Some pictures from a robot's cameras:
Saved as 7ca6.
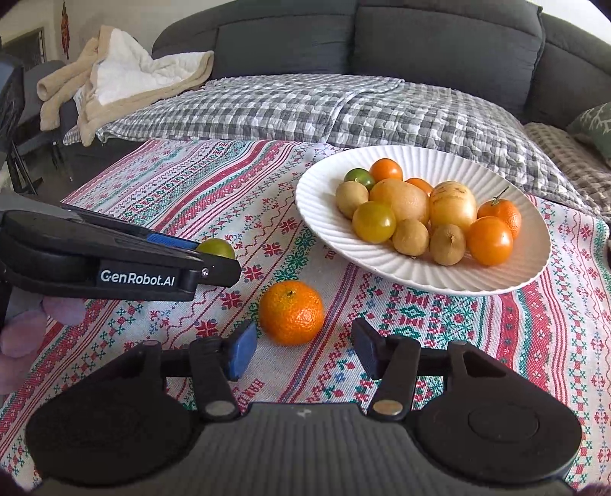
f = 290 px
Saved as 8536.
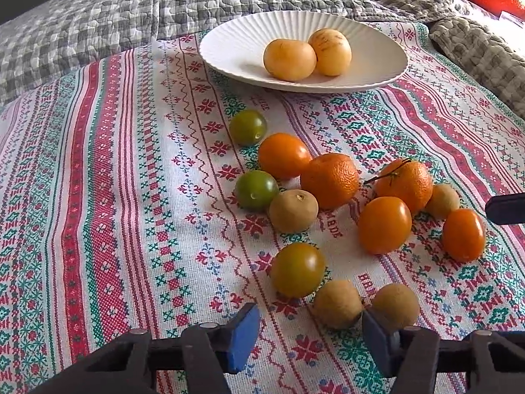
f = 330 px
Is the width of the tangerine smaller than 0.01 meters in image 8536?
nope
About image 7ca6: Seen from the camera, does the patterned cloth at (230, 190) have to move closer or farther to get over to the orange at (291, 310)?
closer
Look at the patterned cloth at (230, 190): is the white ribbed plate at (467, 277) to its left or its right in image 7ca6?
right
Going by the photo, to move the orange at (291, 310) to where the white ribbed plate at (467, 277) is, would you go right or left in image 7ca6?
right
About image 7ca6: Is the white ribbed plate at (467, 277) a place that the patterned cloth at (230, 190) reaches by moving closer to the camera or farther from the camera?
closer
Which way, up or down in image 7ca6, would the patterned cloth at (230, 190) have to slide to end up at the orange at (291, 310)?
down
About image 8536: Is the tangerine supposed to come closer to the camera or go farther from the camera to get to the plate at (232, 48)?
farther
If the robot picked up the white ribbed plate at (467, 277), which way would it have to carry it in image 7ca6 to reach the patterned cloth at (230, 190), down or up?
up
